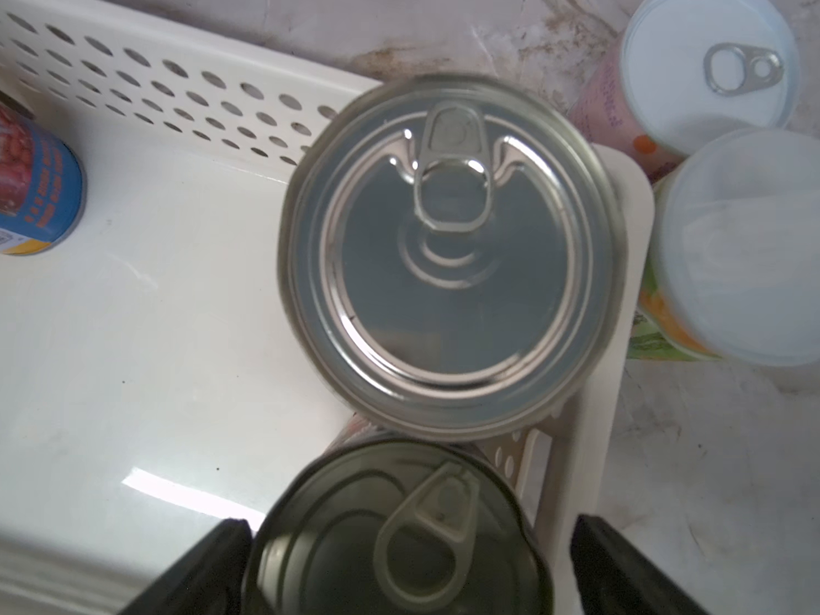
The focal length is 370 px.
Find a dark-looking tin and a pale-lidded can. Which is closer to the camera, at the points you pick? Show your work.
Dark-looking tin: at (396, 557), depth ≈ 8.8 cm
Pale-lidded can: at (763, 242), depth ≈ 12.2 cm
Comparison: 8.8 < 12.2
Answer: dark-looking tin
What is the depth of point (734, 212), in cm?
12.3
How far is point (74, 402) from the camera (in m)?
0.192
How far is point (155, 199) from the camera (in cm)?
20.0
